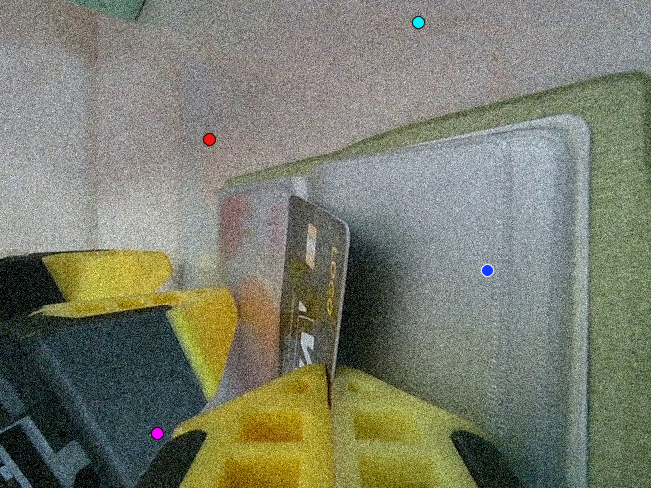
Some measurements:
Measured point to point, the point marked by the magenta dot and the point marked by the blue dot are 10.6 cm apart.
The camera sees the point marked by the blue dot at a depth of 7.4 cm.
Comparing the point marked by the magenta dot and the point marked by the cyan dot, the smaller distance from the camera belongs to the point marked by the cyan dot.
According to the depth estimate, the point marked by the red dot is 20.6 cm from the camera.
